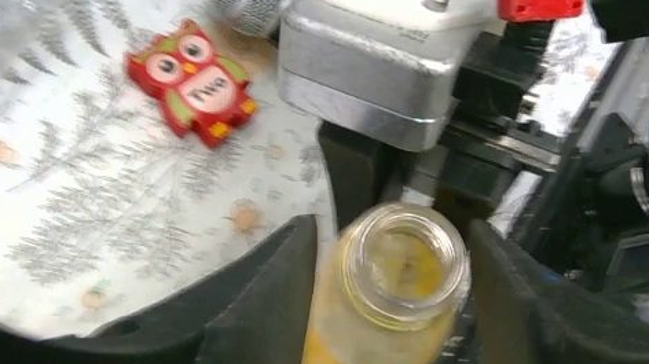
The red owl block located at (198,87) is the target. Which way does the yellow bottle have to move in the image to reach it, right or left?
Left
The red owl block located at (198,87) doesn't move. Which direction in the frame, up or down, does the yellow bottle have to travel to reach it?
Up
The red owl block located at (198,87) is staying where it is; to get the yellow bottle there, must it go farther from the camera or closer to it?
Farther
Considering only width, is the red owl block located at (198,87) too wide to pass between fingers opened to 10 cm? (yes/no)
No
